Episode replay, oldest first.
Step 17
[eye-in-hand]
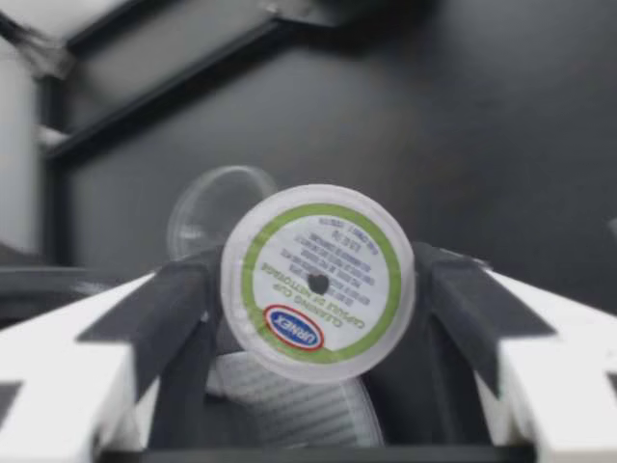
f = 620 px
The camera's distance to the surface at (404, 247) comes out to 0.124 meters.
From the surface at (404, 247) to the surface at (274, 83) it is 0.481 meters.
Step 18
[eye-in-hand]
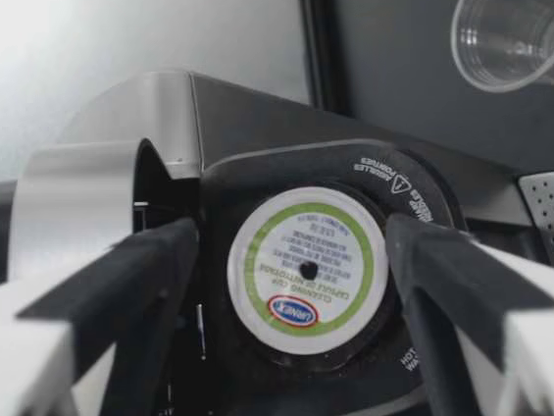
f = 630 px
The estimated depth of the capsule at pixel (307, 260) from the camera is 0.186 meters.
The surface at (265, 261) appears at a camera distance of 0.190 meters.
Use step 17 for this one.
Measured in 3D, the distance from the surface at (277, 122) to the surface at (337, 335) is 0.457 meters.
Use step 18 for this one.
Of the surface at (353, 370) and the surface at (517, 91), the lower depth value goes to the surface at (353, 370).
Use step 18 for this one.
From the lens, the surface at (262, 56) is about 0.609 meters away.
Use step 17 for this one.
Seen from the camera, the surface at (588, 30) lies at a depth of 0.451 meters.
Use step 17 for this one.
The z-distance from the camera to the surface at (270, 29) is 0.589 meters.
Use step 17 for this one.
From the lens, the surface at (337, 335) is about 0.124 meters away.
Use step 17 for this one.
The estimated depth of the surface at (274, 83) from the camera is 0.580 meters.
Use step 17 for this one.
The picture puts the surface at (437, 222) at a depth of 0.458 meters.
